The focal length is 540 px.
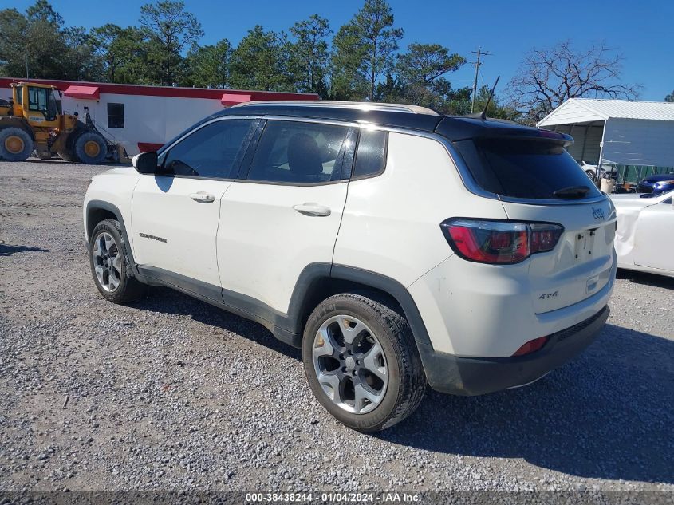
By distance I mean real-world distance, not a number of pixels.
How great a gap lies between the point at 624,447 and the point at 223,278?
2.75m

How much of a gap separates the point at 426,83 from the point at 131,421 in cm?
5819

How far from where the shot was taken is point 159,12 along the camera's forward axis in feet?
171

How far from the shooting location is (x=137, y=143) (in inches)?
1093

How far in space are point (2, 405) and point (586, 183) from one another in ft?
12.5

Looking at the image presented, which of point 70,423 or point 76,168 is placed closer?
point 70,423

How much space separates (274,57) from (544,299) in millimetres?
52406

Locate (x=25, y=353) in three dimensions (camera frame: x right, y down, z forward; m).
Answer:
(-2.27, 0.74, 3.96)

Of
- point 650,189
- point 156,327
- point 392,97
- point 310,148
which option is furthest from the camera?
point 392,97

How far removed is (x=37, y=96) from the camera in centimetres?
2178

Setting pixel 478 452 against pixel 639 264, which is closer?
pixel 478 452

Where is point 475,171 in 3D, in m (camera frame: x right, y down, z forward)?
(0.72, -0.42, 2.82)

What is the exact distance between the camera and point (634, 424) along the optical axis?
345cm

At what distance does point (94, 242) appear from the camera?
5117 mm

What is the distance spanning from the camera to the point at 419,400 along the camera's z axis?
304 centimetres

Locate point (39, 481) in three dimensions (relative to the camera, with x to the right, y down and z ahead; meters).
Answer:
(-1.44, 1.11, 2.64)

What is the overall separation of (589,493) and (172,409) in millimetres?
2382

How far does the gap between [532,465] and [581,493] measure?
0.29 m

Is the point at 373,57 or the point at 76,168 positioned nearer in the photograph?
the point at 76,168

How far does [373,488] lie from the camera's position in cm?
273

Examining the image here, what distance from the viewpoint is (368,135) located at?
323 cm

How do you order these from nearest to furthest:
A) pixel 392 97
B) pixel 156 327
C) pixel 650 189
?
1. pixel 156 327
2. pixel 650 189
3. pixel 392 97

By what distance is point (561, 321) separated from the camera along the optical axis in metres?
2.89
